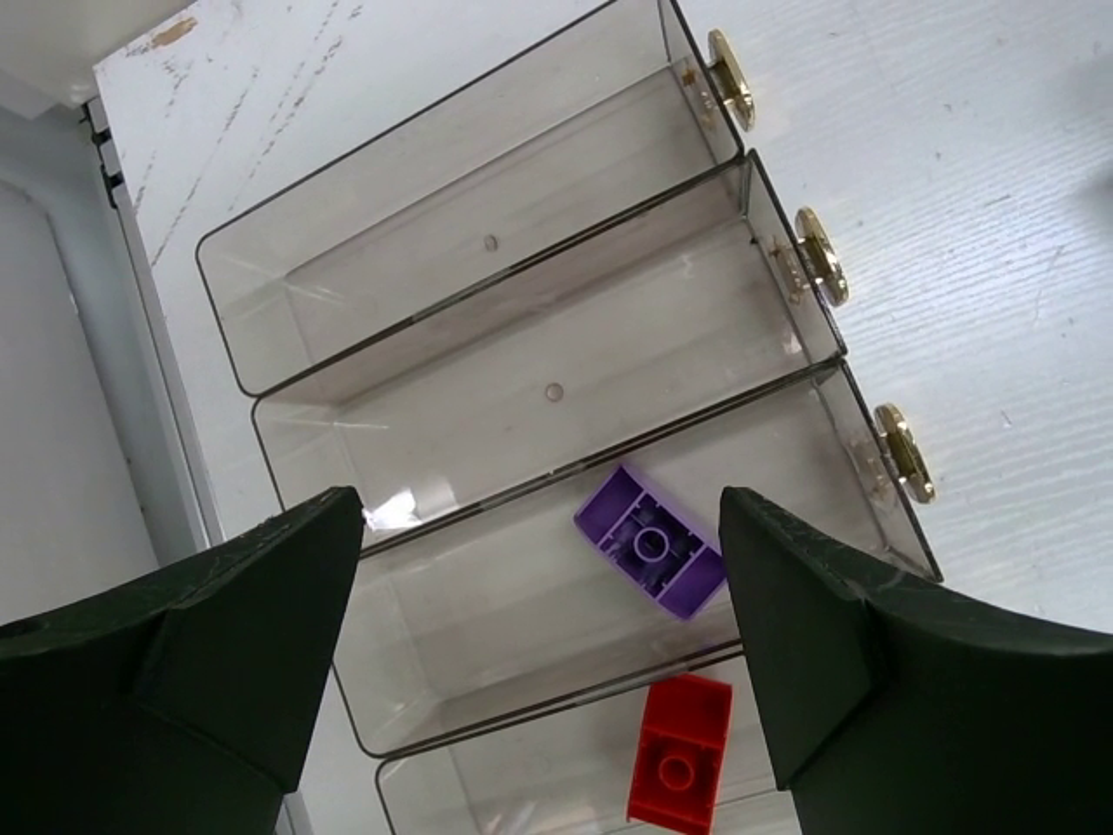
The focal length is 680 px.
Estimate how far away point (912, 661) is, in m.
0.07
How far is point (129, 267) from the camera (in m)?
0.41
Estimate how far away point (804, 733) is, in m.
0.10
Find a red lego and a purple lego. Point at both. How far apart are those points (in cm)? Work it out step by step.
Red lego: at (686, 722), depth ≈ 25.9 cm
Purple lego: at (635, 531), depth ≈ 27.3 cm
Difference across the image ≈ 7.3 cm
Depth difference = 27.3 - 25.9 = 1.4 cm
Distance = sqrt(difference across the image^2 + depth difference^2) = sqrt(7.3^2 + 1.4^2) = 7.4 cm
